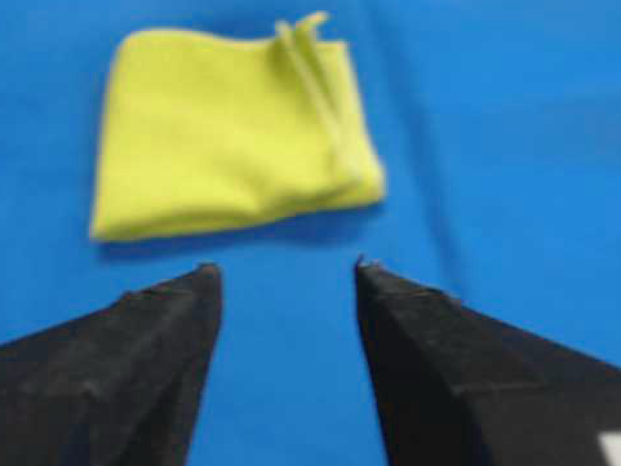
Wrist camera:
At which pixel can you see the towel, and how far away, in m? 231,131, 0.46 meters
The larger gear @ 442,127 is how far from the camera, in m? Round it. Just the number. larger gear not visible
